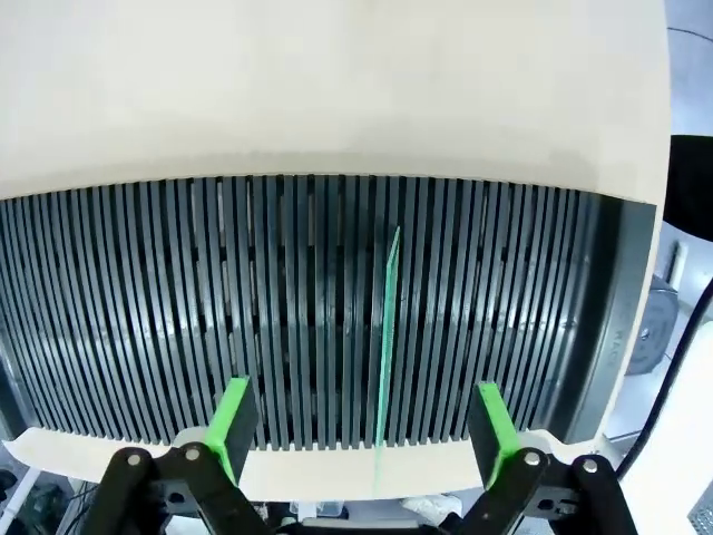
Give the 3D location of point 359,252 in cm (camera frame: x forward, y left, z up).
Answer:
(21.3, -0.2, 1.3)

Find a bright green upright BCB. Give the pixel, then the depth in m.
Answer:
(388,333), 0.226 m

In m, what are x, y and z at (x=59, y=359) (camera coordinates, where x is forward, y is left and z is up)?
(0.214, 0.202, -0.056)

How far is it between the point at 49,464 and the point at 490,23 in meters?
0.505

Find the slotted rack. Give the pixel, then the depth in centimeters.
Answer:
(167, 313), 21.2 centimeters

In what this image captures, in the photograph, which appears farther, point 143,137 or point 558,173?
point 558,173

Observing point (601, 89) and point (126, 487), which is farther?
point (601, 89)

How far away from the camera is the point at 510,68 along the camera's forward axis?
20.7 cm

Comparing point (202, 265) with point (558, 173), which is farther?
point (558, 173)

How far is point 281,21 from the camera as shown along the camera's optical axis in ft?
0.616

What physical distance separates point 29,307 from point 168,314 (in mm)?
109

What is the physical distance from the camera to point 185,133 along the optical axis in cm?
20.3

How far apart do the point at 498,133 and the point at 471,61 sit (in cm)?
4.6

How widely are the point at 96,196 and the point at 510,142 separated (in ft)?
0.807

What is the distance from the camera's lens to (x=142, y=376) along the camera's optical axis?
22.7cm

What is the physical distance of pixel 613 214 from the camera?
205 millimetres

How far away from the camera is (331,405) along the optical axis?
0.243 m

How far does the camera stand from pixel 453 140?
0.719ft

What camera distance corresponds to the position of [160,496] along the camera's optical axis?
0.084m
